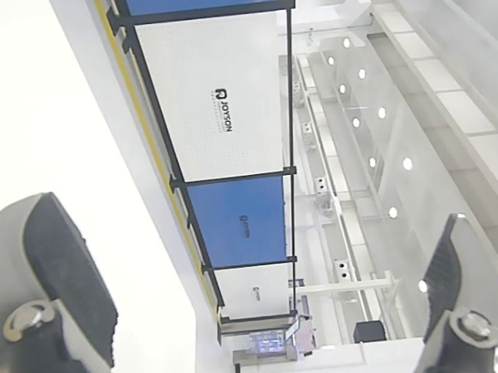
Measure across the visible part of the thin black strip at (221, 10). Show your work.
Physical size ≈ 97.4 cm
Edges: (112, 22), (294, 2)
Apparent size = √((294 - 112)² + (22 - 2)²) = 183 px
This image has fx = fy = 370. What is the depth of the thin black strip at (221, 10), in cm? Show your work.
Depth = focal length × physical size / apparent size = 370 × 97.4 / 183 = 196.9 cm
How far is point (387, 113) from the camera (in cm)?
547.5
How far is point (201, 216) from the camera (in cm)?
298.9
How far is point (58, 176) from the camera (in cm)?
40.1
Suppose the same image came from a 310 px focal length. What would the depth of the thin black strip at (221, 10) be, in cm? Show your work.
Depth = focal length × physical size / apparent size = 310 × 97.4 / 183 = 165.0 cm
